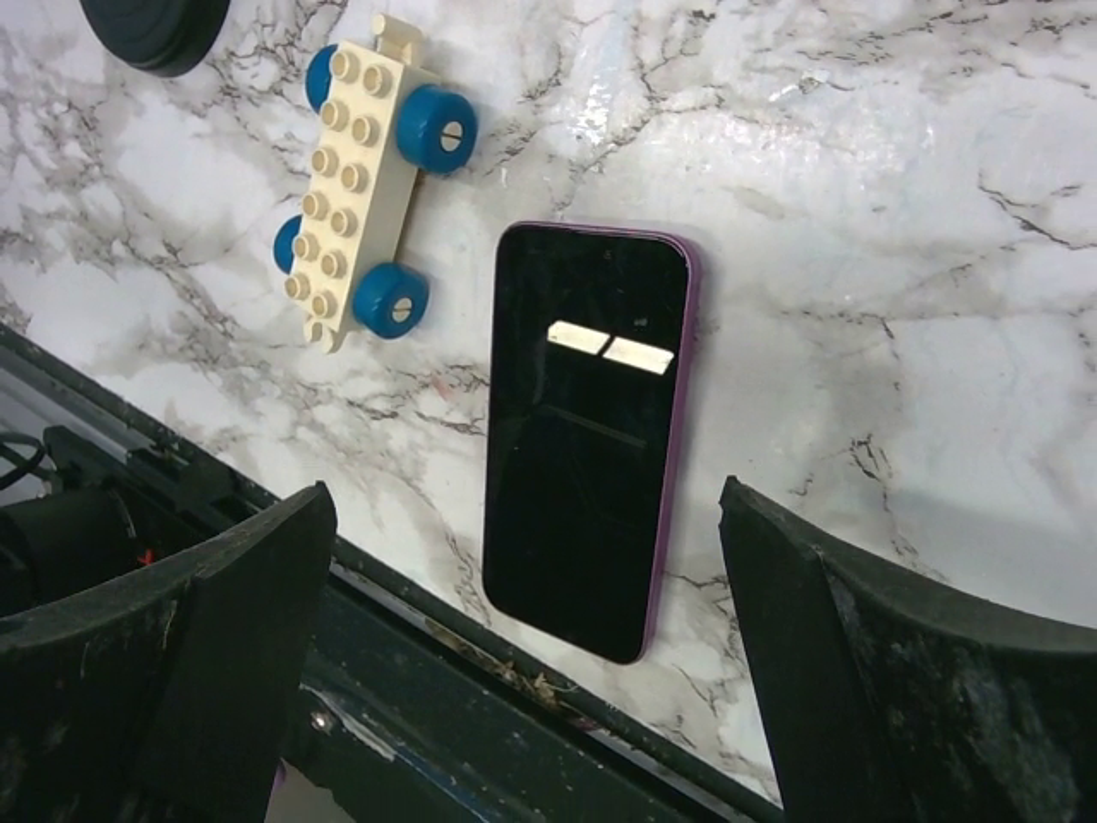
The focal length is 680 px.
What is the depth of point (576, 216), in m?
0.221
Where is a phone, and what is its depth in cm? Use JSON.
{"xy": [595, 304], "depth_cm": 21.1}
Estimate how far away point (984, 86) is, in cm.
15.8
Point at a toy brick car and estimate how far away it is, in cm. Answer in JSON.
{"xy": [395, 124], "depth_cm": 22.1}
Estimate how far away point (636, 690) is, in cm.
24.2
